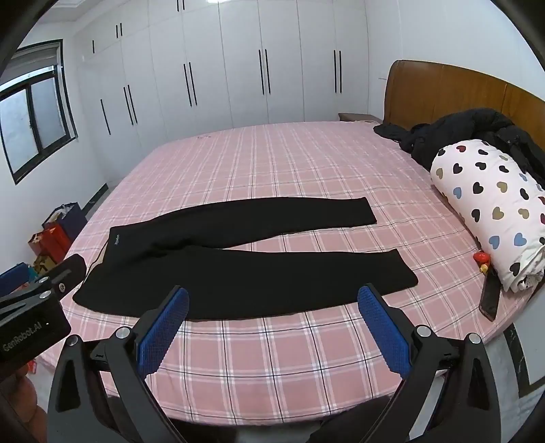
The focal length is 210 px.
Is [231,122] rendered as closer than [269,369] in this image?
No

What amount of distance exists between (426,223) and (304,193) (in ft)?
1.389

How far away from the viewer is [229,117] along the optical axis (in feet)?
6.387

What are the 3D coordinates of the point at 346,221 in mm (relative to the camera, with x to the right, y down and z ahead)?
(201, -17, 565)

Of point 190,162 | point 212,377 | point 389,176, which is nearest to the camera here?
point 212,377

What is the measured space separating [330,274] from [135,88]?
248.3 centimetres

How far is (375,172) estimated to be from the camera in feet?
2.627

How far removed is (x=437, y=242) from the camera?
0.481m

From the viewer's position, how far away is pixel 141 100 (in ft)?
5.290

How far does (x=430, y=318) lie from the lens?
32.3cm

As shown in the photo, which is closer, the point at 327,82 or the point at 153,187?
the point at 153,187

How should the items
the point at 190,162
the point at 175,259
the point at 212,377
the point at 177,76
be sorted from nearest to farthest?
the point at 212,377, the point at 175,259, the point at 190,162, the point at 177,76

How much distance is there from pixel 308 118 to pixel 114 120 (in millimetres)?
2229

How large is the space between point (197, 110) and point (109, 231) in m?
1.735

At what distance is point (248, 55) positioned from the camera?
5.016 ft

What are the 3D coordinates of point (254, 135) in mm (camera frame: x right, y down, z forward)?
(-133, -616, 1311)

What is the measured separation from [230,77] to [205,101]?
1.160 ft

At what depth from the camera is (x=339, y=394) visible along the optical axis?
256mm

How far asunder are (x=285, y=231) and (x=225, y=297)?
23.1 centimetres

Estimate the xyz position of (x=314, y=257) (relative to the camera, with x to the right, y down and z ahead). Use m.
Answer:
(0.093, 0.069, 0.480)

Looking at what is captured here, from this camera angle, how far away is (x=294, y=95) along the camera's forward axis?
6.138 feet

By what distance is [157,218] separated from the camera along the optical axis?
0.587 meters

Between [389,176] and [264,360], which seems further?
[389,176]
